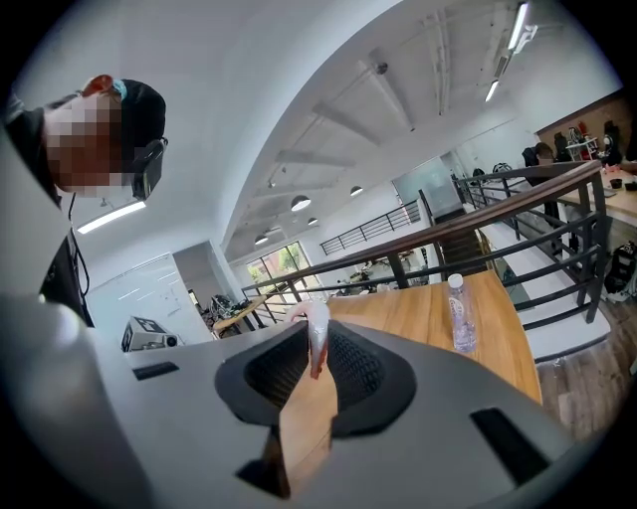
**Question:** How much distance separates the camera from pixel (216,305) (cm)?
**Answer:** 166.6 centimetres

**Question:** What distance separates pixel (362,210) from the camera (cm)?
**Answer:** 522.5 centimetres

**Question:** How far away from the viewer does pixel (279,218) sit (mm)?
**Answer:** 5008 millimetres

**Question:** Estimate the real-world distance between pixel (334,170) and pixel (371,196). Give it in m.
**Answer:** 1.670 metres

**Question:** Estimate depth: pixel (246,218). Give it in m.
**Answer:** 4.187 metres

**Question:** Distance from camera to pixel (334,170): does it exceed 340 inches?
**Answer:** no

